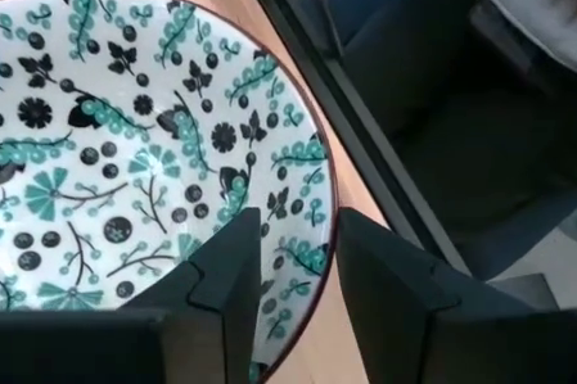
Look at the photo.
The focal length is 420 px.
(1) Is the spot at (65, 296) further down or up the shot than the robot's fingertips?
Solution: Down
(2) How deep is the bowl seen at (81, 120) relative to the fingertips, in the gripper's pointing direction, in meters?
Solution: Roughly 0.030 metres
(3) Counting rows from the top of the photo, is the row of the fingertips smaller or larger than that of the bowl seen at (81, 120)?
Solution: Larger
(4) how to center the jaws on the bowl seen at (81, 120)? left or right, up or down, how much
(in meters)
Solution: Left 0.067 metres, then up 0.022 metres
